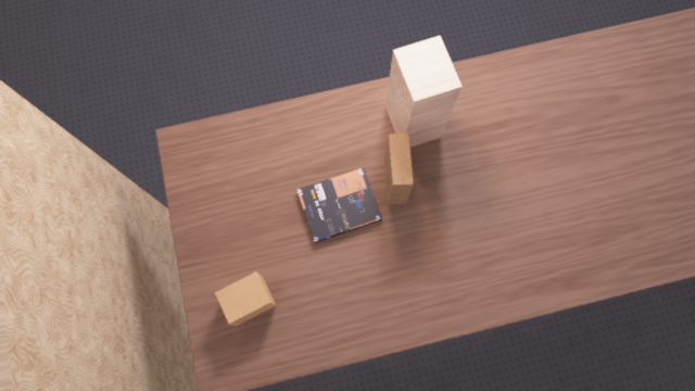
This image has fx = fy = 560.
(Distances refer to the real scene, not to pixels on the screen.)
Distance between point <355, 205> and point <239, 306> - 12.0 in
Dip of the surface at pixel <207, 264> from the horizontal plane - 0 deg
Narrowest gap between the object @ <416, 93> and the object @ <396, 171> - 0.7 in
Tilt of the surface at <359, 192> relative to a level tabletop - 0 deg
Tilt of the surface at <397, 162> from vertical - 90 deg
